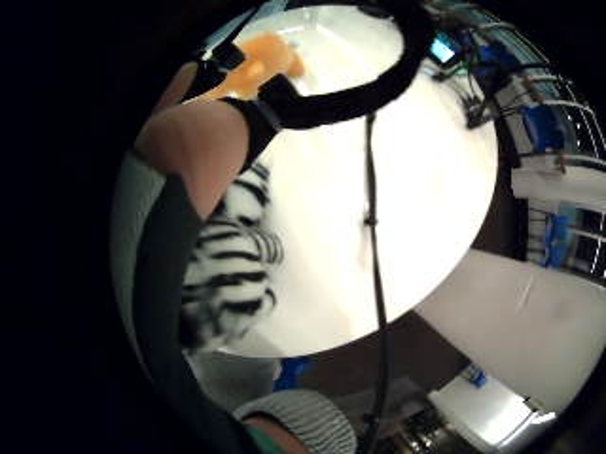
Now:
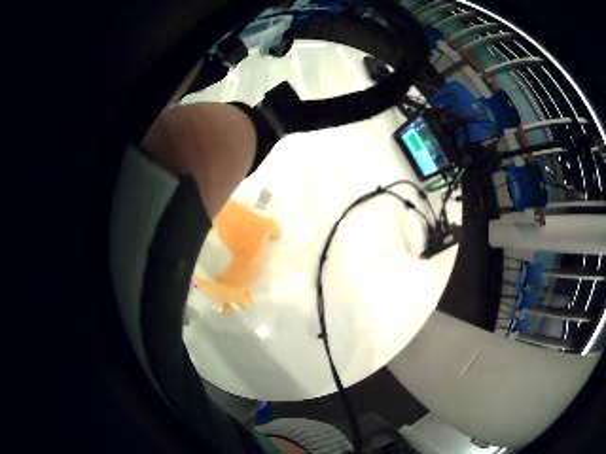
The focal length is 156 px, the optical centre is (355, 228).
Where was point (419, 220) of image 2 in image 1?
[452, 92]
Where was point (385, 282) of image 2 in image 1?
[438, 134]
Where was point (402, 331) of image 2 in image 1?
[472, 207]
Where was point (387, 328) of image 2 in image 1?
[456, 194]
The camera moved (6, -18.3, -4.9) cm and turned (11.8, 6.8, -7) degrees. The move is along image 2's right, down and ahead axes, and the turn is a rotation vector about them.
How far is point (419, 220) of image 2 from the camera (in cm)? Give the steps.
In image 1: (452, 92)
Lens distortion: too large to triangulate
Depth by eye ≈ 30.4 cm
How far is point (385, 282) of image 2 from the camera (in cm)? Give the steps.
In image 1: (438, 134)
Lens distortion: too large to triangulate
Depth by eye ≈ 26.8 cm
